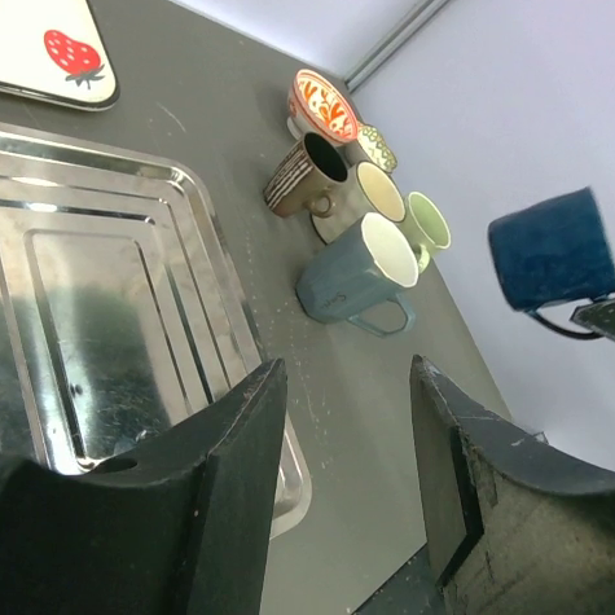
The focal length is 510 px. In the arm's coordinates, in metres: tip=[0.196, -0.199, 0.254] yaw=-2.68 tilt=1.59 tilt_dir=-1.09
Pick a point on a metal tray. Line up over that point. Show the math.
Metal tray: pixel (87, 316)
Spot straight below the gripper: (51, 544)
Error right in the picture ≈ -0.033 m (as if seen from straight overhead; perspective puts the point's pixel right of the landing spot)
Error up in the picture ≈ 0.147 m
Picture right, in the arm's axes = (cos(yaw), sin(yaw)) = (cos(-2.68), sin(-2.68)) = (-0.895, -0.445)
Picture up, in the arm's axes = (-sin(yaw), cos(yaw)) = (0.445, -0.895)
Move = error right × picture right + error up × picture up = -0.033 × (-0.895, -0.445) + 0.147 × (0.445, -0.895) = (0.095, -0.117) m
Target = tip + move = (0.196, -0.199) + (0.095, -0.117) = (0.291, -0.316) m
Length of the move = √(0.095² + (-0.117)²) = 0.151 m
Lined up already (within 0.02 m)? 0.151 ≥ 0.02, so no
